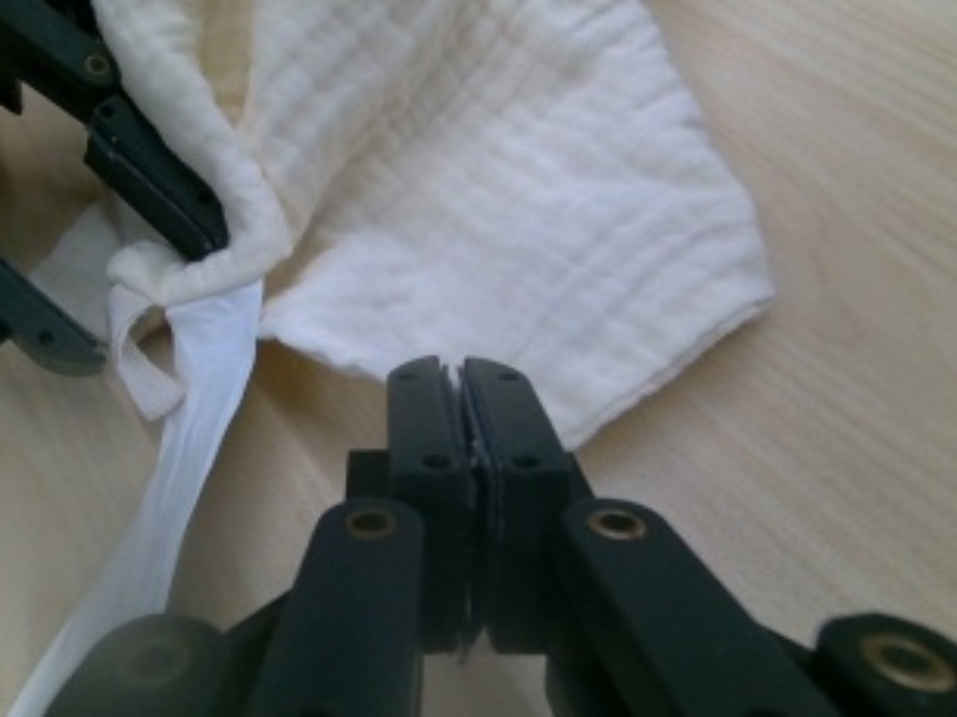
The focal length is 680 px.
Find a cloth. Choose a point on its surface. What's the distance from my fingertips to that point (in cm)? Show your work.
Where the fingertips would meet: at (445, 412), depth ≈ 11.2 cm
Cloth: at (487, 204), depth ≈ 16.0 cm
Ahead = object depth − fingertip depth = 16.0 − 11.2 = 4.8 cm
Right of the fingertips ≈ 1.4 cm
Down from the fingertips ≈ -4.6 cm
Distance = √(ahead² + right² + down²) = √(4.8² + 1.4² + (-4.6)²) = 6.8 cm
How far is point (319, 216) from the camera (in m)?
0.16
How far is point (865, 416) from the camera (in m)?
0.12
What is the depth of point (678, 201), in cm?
13.9
